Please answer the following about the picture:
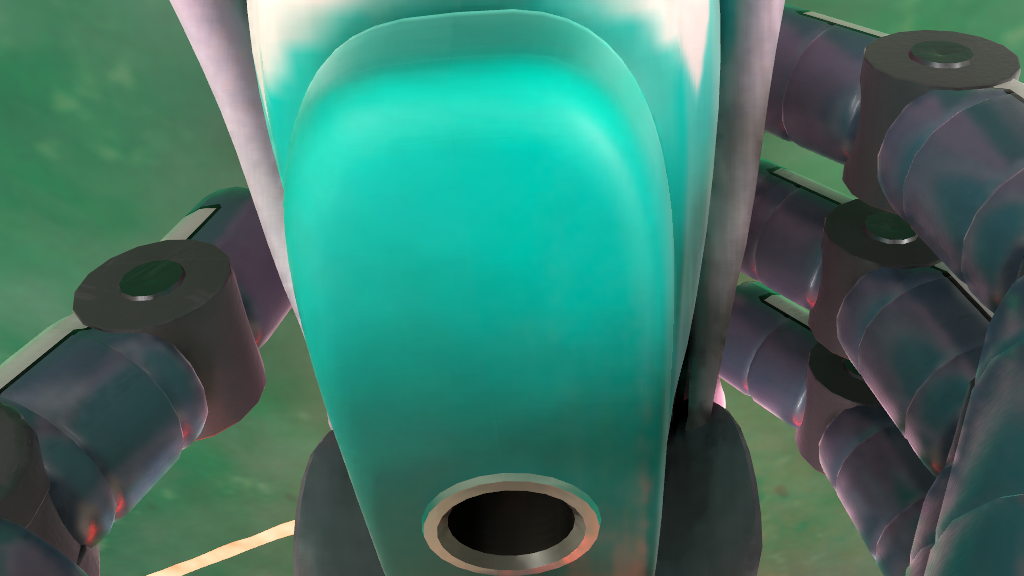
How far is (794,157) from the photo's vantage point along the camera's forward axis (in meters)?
0.227

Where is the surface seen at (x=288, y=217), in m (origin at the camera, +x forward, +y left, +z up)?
(0.052, 0.013, 0.004)

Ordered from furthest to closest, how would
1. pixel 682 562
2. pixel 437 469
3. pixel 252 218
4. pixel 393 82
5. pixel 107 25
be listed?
pixel 107 25
pixel 252 218
pixel 682 562
pixel 437 469
pixel 393 82

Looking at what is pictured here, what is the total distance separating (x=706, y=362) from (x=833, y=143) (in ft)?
0.100

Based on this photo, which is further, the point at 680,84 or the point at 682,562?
the point at 682,562

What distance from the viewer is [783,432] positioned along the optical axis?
305 mm

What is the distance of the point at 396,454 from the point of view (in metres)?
0.066

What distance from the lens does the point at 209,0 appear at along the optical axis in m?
0.082

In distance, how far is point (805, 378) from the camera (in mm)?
129

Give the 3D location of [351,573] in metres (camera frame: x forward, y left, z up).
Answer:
(0.095, 0.017, -0.031)

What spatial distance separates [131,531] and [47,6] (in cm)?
21.6

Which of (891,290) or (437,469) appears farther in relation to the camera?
(891,290)

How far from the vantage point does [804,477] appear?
1.059 ft

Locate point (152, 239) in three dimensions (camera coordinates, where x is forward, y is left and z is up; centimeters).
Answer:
(24.2, 9.8, 1.3)

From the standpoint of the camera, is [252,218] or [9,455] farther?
[252,218]

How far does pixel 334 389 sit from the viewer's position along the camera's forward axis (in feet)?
0.200

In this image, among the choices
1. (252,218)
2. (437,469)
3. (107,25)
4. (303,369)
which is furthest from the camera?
(303,369)

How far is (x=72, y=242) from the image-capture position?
0.795ft

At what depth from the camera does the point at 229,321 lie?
11.2cm

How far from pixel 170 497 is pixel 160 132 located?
16.1 cm

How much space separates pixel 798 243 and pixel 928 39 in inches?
1.15

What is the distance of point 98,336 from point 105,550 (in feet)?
0.940

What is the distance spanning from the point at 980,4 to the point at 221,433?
0.253 meters
